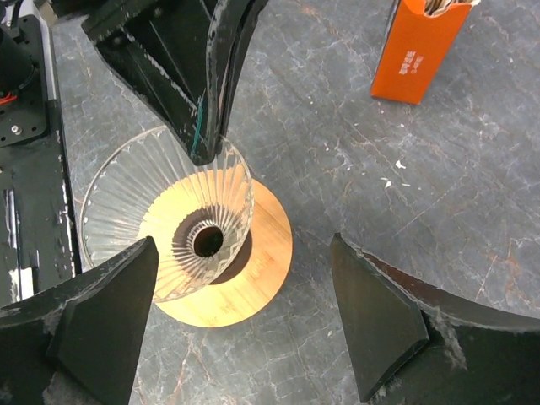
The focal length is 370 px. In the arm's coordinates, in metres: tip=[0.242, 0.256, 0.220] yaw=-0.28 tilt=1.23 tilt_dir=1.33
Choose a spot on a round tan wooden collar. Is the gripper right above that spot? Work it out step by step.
Round tan wooden collar: at (240, 293)
Spot straight below the gripper: (263, 282)
Error right in the image ≈ -0.017 m
Error up in the image ≈ -0.007 m
Image right, in the arm's axes = (cos(yaw), sin(yaw)) = (cos(-0.28), sin(-0.28)) = (0.961, -0.276)
Image up, in the arm's axes = (-sin(yaw), cos(yaw)) = (0.276, 0.961)
Move = error right · image right + error up · image up = -0.017 · (0.961, -0.276) + (-0.007) · (0.276, 0.961) = (-0.018, -0.002) m
Target = tip + move = (0.242, 0.256) + (-0.018, -0.002) = (0.224, 0.254) m
Length of the move = √((-0.018)² + (-0.002)²) = 0.018 m
Lined up (within 0.02 m)? 0.018 < 0.02, so yes
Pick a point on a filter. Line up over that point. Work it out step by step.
Filter: at (163, 198)
Spot straight below the gripper: (263, 282)
Error right in the image ≈ -0.063 m
Error up in the image ≈ 0.050 m
Image right, in the arm's axes = (cos(yaw), sin(yaw)) = (cos(-0.28), sin(-0.28)) = (0.961, -0.276)
Image up, in the arm's axes = (-sin(yaw), cos(yaw)) = (0.276, 0.961)
Move = error right · image right + error up · image up = -0.063 · (0.961, -0.276) + 0.050 · (0.276, 0.961) = (-0.047, 0.065) m
Target = tip + move = (0.242, 0.256) + (-0.047, 0.065) = (0.195, 0.321) m
Length of the move = √((-0.047)² + 0.065²) = 0.080 m
Lined up to begin with (within 0.02 m)? 0.080 ≥ 0.02, so no
